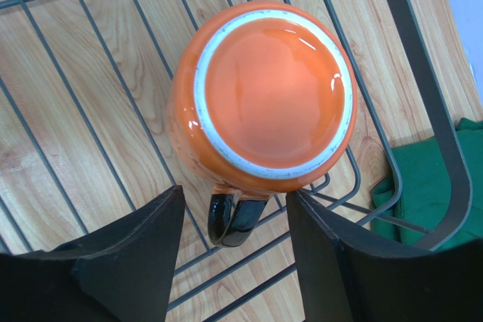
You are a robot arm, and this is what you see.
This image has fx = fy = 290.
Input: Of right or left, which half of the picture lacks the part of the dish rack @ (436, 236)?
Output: left
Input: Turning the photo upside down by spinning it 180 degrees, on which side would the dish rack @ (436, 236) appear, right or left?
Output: left
